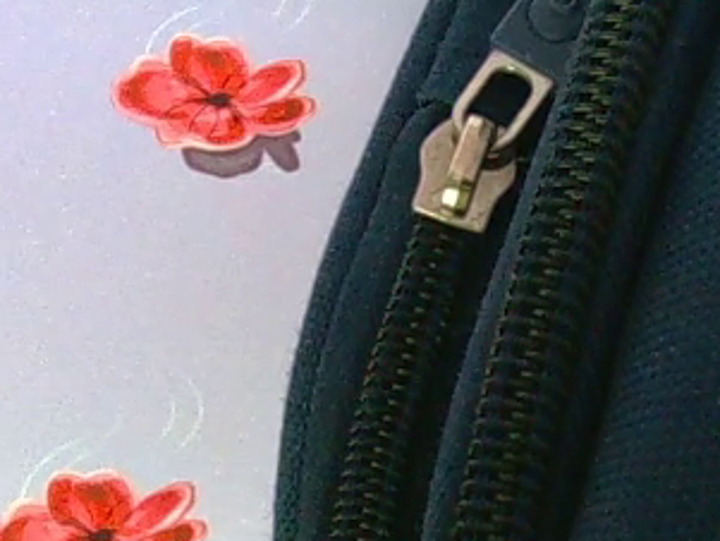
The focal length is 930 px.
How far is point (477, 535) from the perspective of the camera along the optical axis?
0.075 m

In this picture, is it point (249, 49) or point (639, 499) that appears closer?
point (639, 499)

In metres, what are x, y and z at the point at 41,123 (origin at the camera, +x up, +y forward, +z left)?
(0.086, 0.579, 0.186)

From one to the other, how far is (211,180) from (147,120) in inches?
2.05

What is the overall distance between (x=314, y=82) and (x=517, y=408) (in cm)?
56.1

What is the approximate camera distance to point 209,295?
59.3cm

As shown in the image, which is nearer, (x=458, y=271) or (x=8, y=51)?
(x=458, y=271)

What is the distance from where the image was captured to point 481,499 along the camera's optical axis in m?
0.075

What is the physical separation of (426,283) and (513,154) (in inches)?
0.63

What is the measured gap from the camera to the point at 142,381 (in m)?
0.579

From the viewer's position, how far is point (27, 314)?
0.568 meters

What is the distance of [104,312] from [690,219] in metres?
0.536

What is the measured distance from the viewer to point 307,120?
24.27 inches

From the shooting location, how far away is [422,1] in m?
0.639

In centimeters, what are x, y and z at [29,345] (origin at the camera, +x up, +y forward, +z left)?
(-4.5, 56.7, 19.2)

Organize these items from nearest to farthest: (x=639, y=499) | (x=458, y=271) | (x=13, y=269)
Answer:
(x=639, y=499) < (x=458, y=271) < (x=13, y=269)

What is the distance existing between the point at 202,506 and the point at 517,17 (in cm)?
52.5

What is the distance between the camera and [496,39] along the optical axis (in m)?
0.097

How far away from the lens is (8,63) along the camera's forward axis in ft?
1.897

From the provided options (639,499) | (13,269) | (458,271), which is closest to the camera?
(639,499)

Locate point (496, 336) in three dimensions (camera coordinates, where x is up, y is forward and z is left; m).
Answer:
(-0.006, 0.078, -0.012)

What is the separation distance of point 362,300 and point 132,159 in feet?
1.684

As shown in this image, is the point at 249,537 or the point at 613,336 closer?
the point at 613,336
